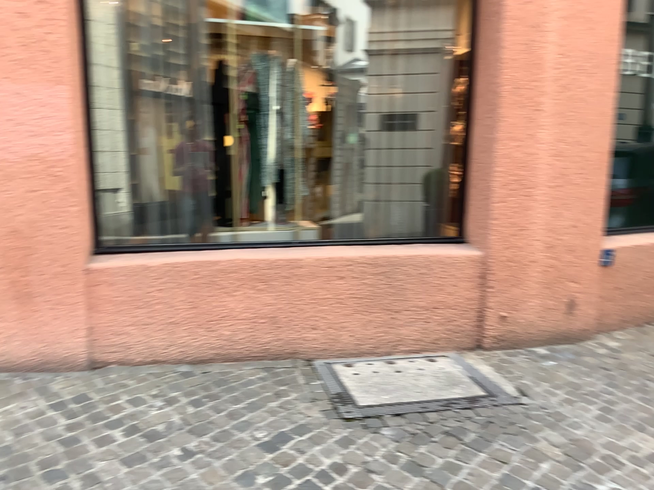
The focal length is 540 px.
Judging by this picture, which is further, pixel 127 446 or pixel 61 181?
pixel 61 181

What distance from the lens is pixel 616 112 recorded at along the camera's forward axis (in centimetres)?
349

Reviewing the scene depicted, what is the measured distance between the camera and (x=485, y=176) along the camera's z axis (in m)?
3.39

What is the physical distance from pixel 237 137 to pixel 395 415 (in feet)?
6.82

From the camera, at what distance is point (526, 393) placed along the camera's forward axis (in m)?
2.93

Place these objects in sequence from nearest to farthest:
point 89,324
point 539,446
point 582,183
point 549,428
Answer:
1. point 539,446
2. point 549,428
3. point 89,324
4. point 582,183

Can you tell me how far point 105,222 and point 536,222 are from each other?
2712 mm

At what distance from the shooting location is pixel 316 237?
3779 millimetres

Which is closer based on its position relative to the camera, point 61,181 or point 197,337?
point 61,181

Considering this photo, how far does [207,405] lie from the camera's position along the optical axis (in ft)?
8.63

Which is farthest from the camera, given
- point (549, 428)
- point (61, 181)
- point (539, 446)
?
point (61, 181)

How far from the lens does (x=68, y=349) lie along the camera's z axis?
2934mm

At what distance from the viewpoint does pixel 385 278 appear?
10.9 feet

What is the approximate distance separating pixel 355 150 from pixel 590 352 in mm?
2026

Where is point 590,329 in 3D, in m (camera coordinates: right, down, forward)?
(1.88, 0.59, 3.81)

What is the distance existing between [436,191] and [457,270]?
0.66 metres

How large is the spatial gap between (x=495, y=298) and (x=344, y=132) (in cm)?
146

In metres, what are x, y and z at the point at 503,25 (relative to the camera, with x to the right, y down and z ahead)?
(1.07, -1.30, 3.20)

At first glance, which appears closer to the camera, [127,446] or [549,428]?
[127,446]

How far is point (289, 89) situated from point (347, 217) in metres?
0.96

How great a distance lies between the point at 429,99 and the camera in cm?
370

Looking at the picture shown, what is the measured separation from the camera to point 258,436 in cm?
238

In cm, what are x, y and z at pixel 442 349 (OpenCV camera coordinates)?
(77, 67, 347)
